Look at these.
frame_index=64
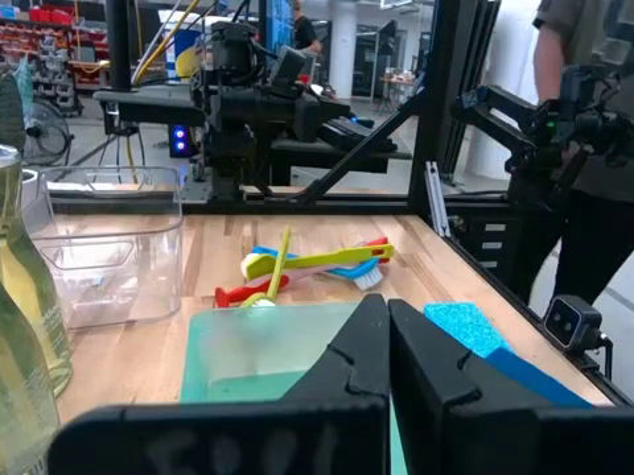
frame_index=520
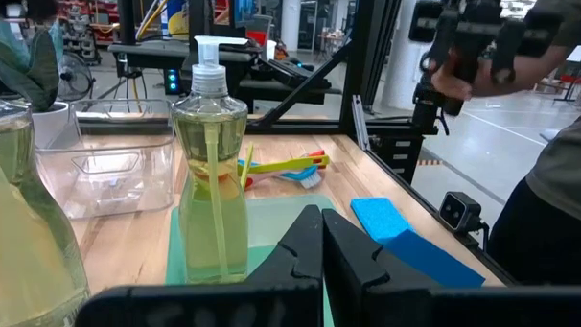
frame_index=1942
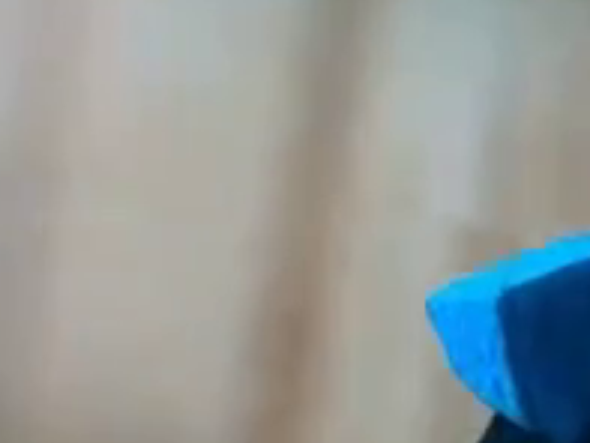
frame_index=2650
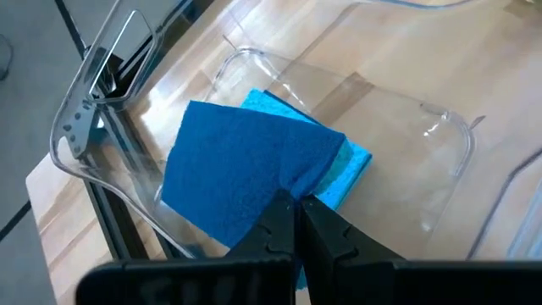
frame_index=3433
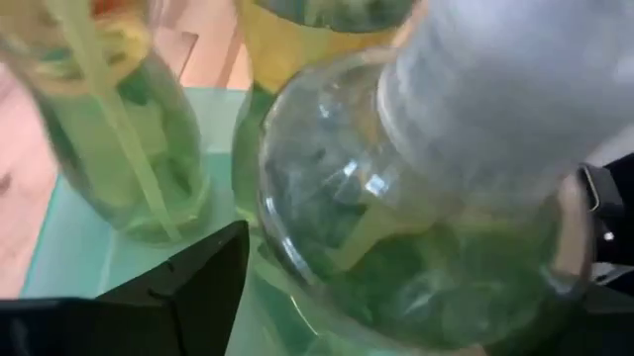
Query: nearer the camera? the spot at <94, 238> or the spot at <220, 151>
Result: The spot at <94, 238>, it seems.
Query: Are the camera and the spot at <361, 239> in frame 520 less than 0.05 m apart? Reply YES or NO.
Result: NO
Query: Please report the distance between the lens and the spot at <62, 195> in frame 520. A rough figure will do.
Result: The depth is 0.41 m.
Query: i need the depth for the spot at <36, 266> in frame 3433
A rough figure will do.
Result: 0.22 m or so.
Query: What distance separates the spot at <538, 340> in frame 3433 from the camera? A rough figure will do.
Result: Somewhere near 0.06 m.
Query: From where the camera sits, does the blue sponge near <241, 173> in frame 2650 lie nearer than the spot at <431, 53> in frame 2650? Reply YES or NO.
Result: YES
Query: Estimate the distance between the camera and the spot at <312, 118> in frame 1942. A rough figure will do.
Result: Around 0.25 m.
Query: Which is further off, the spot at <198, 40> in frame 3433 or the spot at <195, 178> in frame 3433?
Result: It would be the spot at <198, 40> in frame 3433.
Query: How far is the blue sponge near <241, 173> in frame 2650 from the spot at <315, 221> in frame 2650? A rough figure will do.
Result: 0.08 m or so.
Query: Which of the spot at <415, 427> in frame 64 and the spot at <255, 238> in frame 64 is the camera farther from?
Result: That would be the spot at <255, 238> in frame 64.
